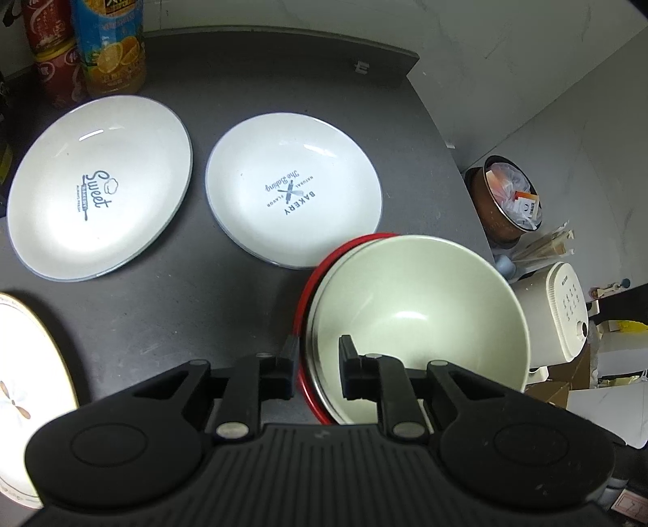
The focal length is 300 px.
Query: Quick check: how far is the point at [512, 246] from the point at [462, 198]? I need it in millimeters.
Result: 450
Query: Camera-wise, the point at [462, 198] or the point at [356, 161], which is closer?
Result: point at [356, 161]
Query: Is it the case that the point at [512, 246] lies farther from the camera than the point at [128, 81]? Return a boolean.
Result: True
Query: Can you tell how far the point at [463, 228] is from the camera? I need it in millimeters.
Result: 372
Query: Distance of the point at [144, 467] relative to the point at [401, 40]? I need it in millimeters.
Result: 552
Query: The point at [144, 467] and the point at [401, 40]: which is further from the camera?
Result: point at [401, 40]
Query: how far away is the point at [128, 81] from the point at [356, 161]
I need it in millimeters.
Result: 282
